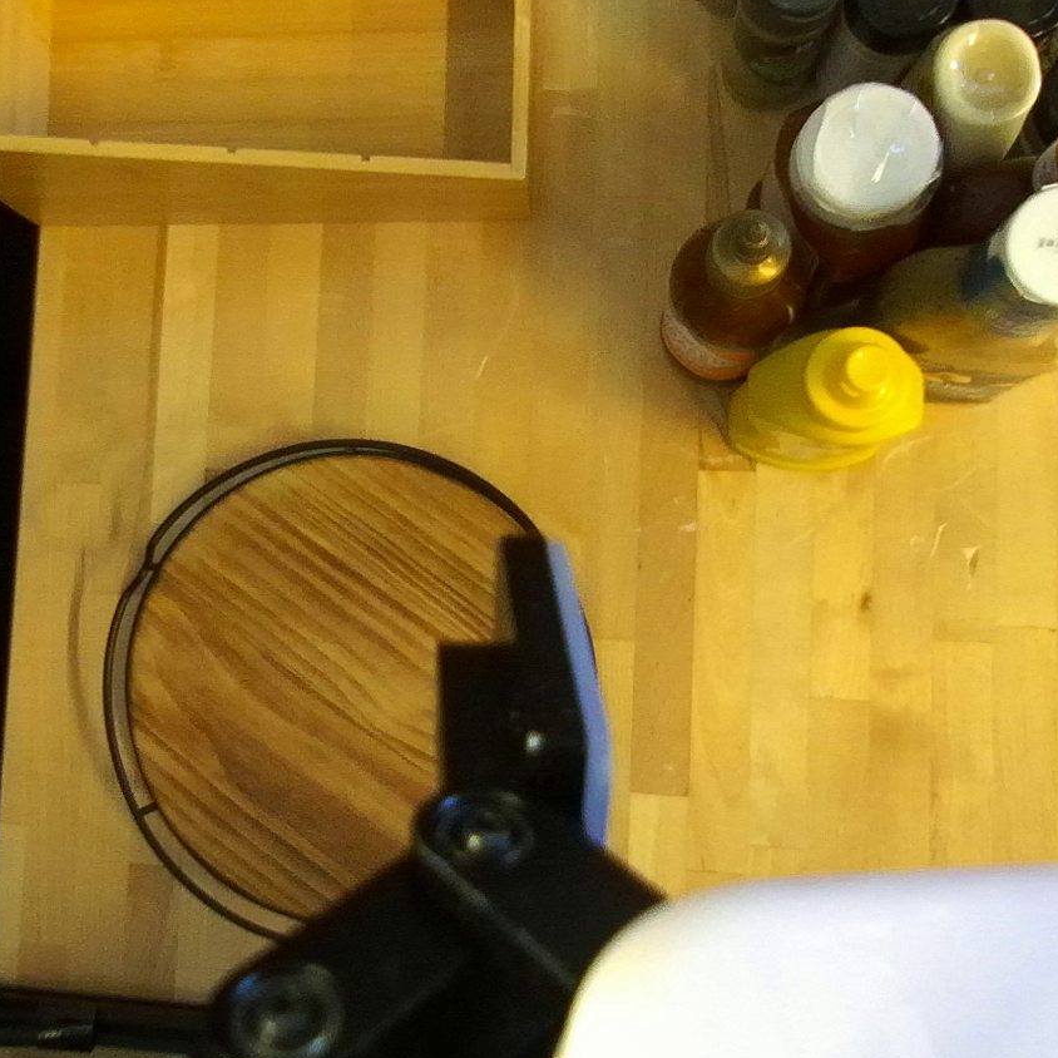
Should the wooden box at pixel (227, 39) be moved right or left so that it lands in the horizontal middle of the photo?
right
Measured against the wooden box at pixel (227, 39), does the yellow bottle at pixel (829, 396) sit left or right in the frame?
right
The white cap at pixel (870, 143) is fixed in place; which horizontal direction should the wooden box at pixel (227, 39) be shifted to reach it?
right
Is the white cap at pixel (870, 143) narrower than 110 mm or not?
yes
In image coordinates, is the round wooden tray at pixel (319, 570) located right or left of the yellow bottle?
left
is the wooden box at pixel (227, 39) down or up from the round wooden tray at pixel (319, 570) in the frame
up
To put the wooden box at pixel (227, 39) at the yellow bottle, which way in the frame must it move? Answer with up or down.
down
